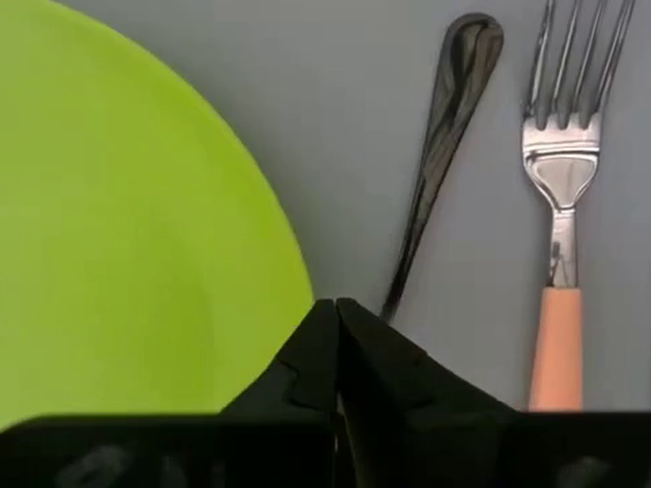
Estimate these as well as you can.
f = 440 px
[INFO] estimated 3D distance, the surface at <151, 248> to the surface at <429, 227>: 10 centimeters.
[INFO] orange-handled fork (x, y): <562, 176>
